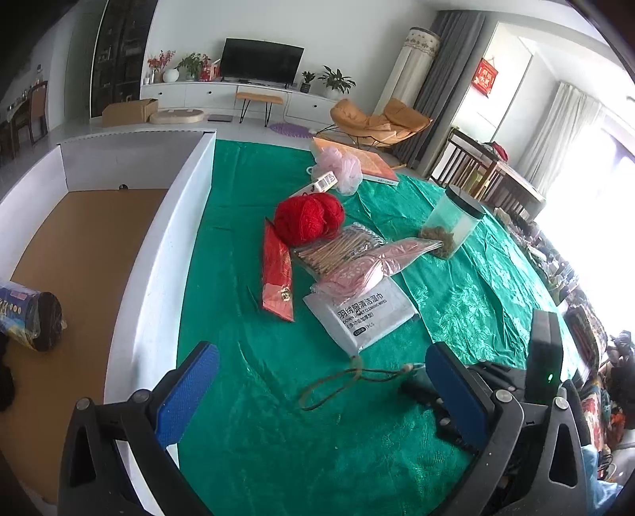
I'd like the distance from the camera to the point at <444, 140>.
Maybe 207.8 cm.
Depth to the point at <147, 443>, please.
The camera is 4.0 cm from the point at <147, 443>.
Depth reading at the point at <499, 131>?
I'd estimate 199.6 cm.
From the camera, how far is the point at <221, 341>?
It's about 20.7 cm away.
